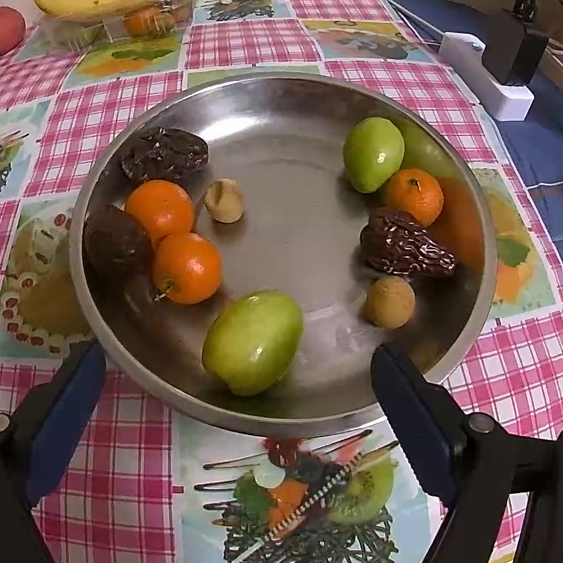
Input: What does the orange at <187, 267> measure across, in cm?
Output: 3.3
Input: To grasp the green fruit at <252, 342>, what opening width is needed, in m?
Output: 0.046
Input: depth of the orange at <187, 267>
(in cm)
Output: 17.5
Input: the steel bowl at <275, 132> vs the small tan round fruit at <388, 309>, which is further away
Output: steel bowl
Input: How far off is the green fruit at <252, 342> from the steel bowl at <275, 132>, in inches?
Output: 6.5
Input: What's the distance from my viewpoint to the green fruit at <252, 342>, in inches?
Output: 5.9
